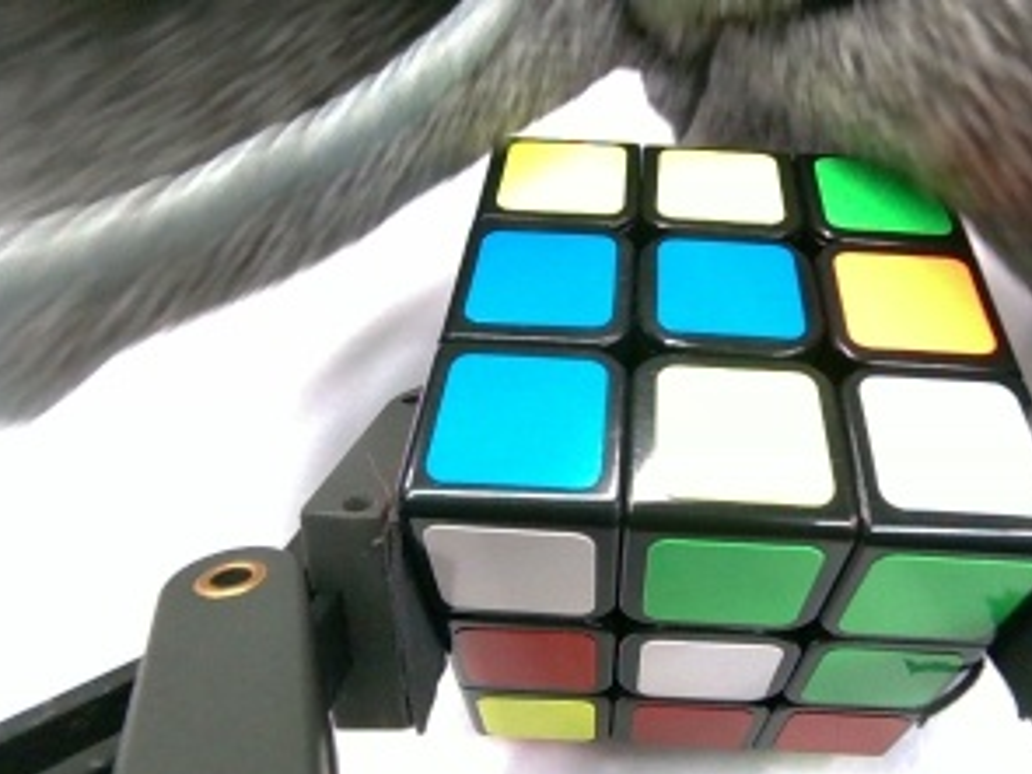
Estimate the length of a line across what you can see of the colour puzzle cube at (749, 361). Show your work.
True size ≈ 7.8 cm
Opposite edges: (727, 746), (762, 152)
Size in the image = √((762 - 727)² + (746 - 152)²) = 595 px
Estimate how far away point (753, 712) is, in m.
0.092
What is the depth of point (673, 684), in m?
0.088
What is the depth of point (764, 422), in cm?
7.4
